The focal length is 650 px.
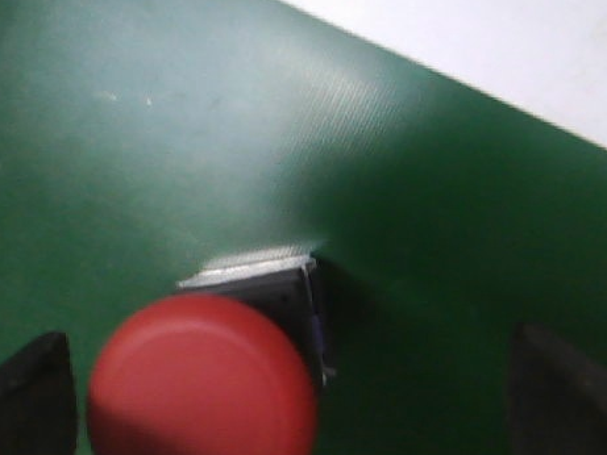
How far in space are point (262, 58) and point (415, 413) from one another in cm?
10.4

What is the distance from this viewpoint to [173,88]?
0.572 feet

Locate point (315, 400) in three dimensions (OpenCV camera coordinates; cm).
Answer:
(0.2, 2.8, 10.6)

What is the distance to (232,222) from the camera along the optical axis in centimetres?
17.7

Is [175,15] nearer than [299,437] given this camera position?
No

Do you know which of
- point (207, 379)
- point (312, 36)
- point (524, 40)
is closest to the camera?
point (207, 379)

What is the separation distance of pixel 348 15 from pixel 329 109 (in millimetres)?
83

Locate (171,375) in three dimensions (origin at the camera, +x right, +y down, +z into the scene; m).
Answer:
(-0.020, 0.023, 0.101)

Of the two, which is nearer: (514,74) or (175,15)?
(175,15)

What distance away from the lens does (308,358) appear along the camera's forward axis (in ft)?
0.420

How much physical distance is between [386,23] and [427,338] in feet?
0.403

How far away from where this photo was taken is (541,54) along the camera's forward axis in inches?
9.29

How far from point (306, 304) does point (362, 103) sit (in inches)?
2.63

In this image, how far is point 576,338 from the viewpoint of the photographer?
0.568 ft

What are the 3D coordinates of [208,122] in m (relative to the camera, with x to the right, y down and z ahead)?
(-0.026, -0.028, 0.175)

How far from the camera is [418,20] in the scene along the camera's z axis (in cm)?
23.8

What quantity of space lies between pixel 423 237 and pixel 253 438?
88 millimetres

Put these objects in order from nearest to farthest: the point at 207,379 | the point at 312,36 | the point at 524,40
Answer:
1. the point at 207,379
2. the point at 312,36
3. the point at 524,40

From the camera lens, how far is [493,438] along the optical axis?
177 mm

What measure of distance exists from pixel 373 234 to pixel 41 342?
0.305 ft

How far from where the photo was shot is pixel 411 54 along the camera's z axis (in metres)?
0.239

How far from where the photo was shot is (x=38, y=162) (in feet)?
0.587
